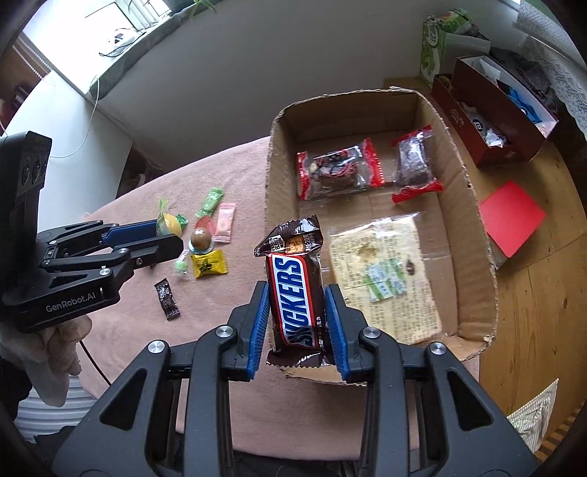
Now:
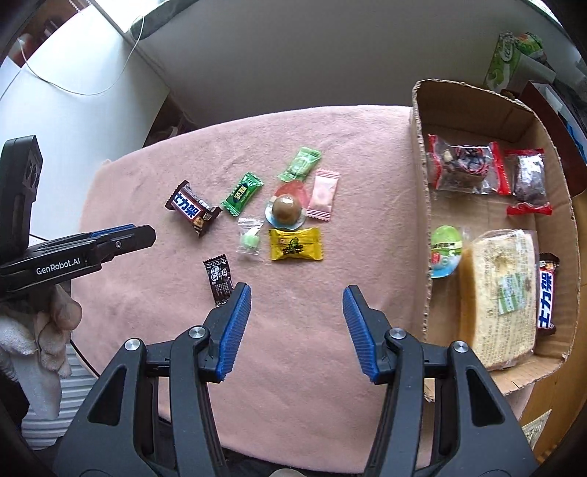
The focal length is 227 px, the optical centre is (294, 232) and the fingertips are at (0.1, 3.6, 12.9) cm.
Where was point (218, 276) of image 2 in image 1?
[163, 294]
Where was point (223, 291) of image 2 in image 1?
[168, 305]
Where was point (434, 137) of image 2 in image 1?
[304, 153]
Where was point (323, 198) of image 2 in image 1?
[223, 226]
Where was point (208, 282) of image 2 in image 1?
[159, 300]
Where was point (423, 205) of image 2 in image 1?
[277, 218]
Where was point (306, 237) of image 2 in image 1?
[213, 257]
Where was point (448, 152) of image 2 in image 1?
[314, 164]
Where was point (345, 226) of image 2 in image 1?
[241, 244]
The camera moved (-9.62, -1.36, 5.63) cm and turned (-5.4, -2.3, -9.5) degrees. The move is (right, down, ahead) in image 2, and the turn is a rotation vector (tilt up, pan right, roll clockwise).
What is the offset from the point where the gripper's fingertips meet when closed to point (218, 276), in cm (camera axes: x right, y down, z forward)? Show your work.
Match in image 1: (163, 294)
Lens distortion: too large to triangulate
Depth: about 20.8 cm
Right of the camera: about -7.4 cm
Down from the camera: about 4.3 cm
Offset = (right, down, depth) - fingertips = (-7.4, 4.3, 20.8) - (0.1, 3.6, 12.9) = (-7.5, 0.7, 7.9) cm
Between the fingers? no
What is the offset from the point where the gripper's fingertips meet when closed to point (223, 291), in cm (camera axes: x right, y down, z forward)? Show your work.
Match in image 1: (168, 305)
Lens distortion: too large to triangulate
Depth: about 20.4 cm
Right of the camera: about -6.9 cm
Down from the camera: about 5.7 cm
Offset = (right, down, depth) - fingertips = (-6.9, 5.7, 20.4) - (0.1, 3.6, 12.9) = (-7.0, 2.1, 7.5) cm
Between the fingers? no
